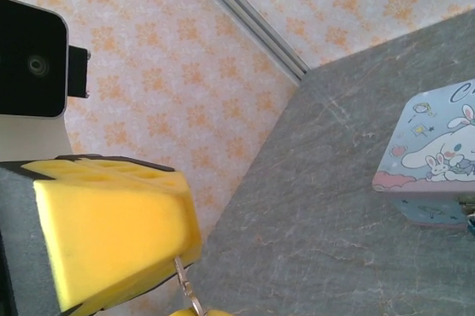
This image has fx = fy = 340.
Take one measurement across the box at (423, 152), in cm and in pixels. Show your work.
Actual span ~ 14.2 cm
Edges: (423, 92), (423, 224)
Span in pixels = 224 - 92 = 132 px
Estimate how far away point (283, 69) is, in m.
0.839
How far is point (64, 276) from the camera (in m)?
0.082
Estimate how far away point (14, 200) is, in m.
0.093
